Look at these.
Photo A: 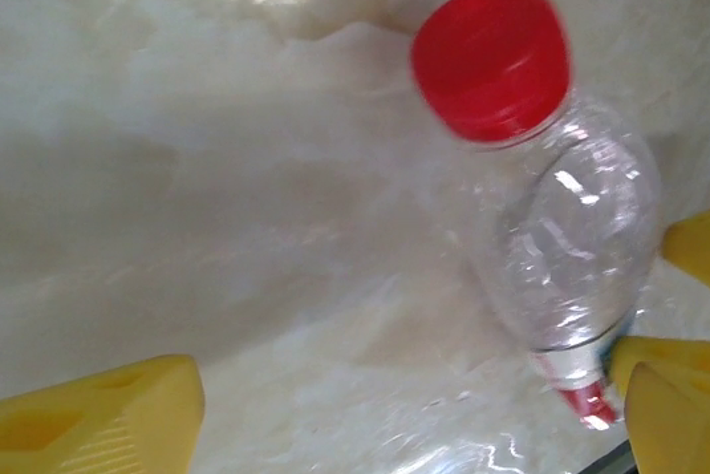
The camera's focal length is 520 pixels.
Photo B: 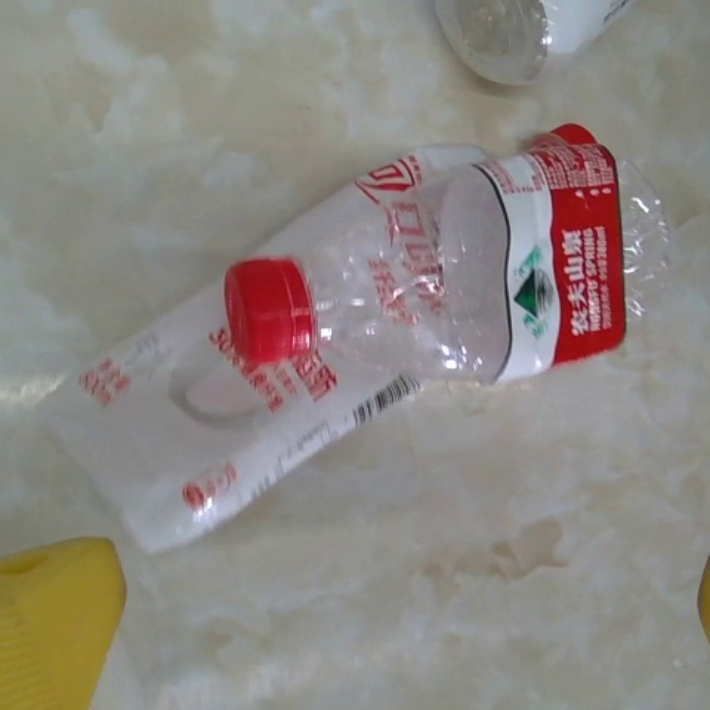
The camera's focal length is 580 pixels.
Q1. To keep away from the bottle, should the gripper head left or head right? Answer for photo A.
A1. left

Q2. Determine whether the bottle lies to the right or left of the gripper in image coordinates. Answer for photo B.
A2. right

